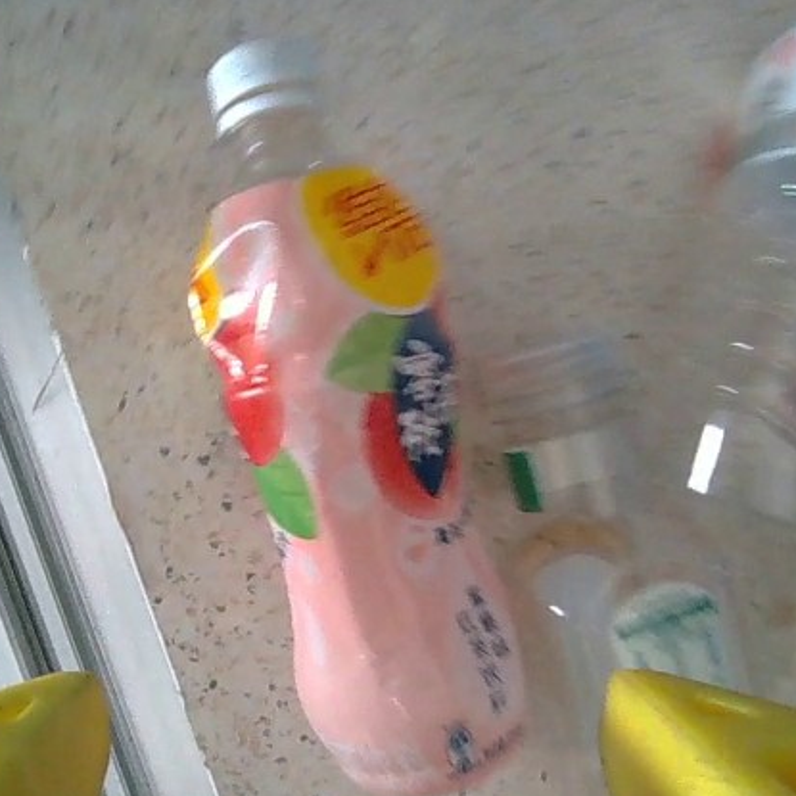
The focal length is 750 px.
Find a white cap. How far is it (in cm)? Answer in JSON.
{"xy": [259, 75], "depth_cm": 19.6}
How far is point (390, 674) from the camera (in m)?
0.19
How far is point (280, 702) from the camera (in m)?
0.25
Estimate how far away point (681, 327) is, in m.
0.27
